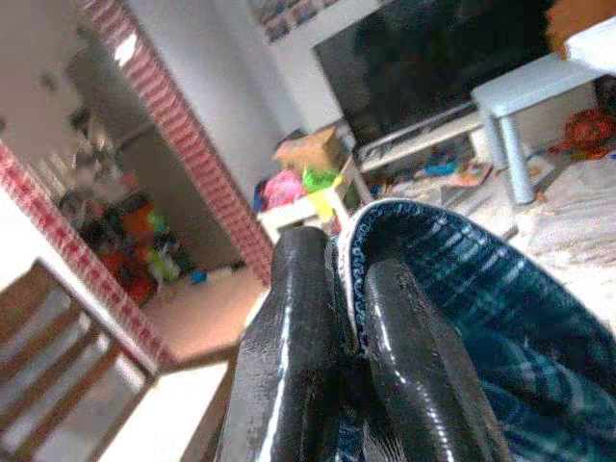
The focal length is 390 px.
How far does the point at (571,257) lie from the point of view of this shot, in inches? Looks like 50.4 in.
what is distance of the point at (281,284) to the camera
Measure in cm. Depth: 7.2 cm.
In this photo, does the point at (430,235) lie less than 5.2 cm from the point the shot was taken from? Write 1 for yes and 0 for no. 0
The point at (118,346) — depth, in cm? Looks like 106.9 cm.
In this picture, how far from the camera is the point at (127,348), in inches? Roughly 42.7 in from the viewpoint.
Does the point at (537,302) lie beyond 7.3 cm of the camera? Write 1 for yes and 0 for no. 1
